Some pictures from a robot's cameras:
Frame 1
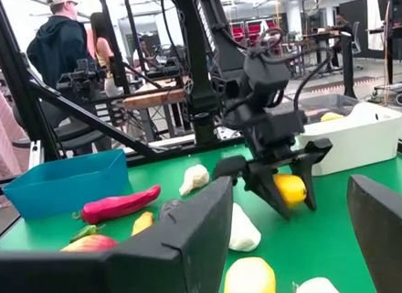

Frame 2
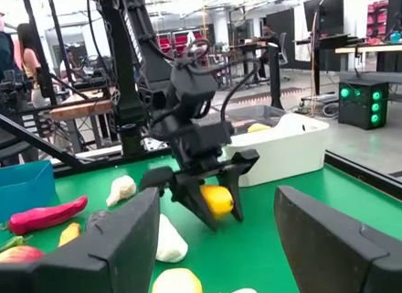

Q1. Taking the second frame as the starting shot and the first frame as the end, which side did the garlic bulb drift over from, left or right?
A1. Left.

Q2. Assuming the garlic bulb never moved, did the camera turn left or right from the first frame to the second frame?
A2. Right.

